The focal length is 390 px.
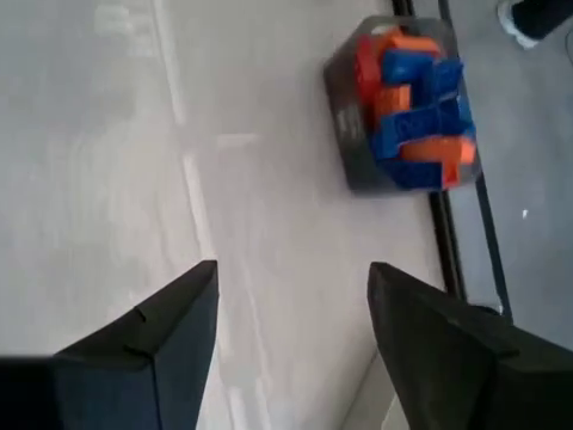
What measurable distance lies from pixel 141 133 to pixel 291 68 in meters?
0.197

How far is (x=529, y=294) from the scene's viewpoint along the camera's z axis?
1.918 meters

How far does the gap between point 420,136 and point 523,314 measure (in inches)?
72.32

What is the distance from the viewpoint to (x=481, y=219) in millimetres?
1832

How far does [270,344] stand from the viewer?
16.38 inches

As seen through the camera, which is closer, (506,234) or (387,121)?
(387,121)

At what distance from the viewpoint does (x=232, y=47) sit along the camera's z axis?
429mm

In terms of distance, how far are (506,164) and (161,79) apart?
194.4cm

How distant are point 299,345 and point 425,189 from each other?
0.218 metres

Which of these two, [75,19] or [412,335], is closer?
[412,335]

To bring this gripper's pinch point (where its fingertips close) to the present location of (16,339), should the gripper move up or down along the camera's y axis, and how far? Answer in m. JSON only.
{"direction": "down", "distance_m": 0.088}

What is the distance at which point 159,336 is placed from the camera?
0.203 feet

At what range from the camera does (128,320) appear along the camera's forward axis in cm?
6.7

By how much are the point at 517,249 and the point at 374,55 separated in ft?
5.978

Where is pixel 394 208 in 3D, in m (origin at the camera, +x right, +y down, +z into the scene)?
(0.138, -0.009, 0.514)

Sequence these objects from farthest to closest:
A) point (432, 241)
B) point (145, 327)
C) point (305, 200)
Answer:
point (432, 241) → point (305, 200) → point (145, 327)

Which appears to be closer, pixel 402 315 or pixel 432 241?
pixel 402 315

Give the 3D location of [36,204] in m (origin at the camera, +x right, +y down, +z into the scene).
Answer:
(-0.222, -0.009, 0.325)

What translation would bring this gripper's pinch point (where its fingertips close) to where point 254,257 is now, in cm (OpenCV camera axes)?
(-3.6, 2.7, 30.8)

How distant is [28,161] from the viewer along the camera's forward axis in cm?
32.5

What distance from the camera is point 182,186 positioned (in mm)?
388

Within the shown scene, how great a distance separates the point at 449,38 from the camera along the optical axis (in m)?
0.481

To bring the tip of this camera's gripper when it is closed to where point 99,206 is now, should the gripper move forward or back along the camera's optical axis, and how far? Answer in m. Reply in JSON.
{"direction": "forward", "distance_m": 0.240}

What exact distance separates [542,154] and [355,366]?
81.46 inches

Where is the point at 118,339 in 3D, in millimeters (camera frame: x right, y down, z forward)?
(-27, 20, 60)

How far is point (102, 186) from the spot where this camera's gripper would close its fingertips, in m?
0.303

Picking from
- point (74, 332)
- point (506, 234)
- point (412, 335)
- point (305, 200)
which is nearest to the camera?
point (412, 335)
